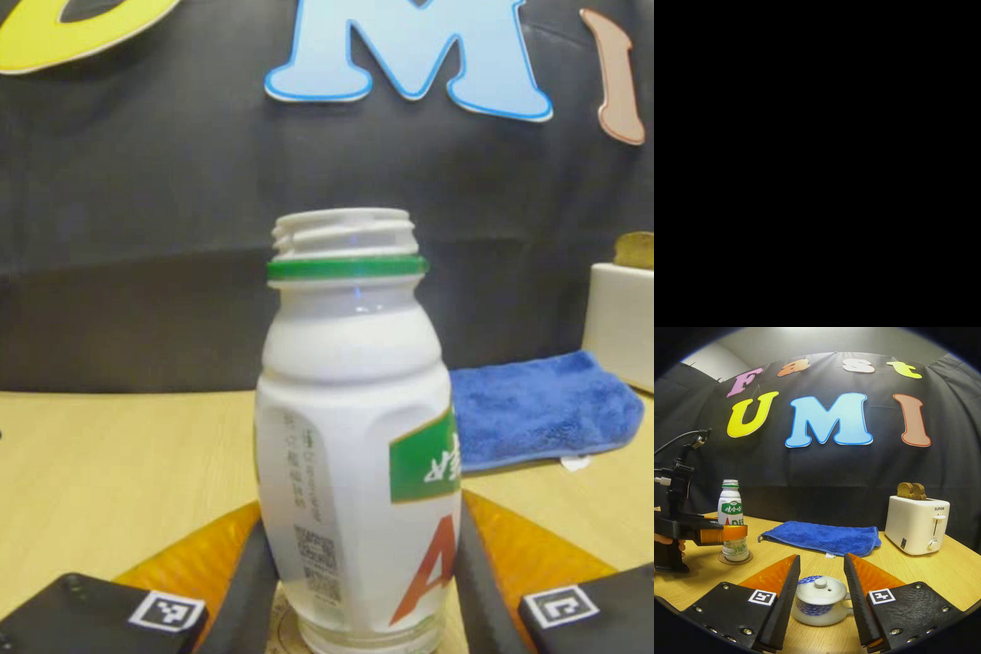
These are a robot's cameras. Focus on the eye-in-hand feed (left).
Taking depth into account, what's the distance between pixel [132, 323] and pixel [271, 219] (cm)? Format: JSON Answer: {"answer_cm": 20.5}
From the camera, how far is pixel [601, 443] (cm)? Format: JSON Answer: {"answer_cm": 29.4}
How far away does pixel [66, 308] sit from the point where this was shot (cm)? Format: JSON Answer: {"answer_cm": 41.3}
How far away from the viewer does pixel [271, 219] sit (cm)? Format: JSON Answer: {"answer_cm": 41.3}
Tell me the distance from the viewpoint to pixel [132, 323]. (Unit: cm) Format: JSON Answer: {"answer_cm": 42.9}
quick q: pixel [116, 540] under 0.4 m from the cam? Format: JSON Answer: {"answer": true}
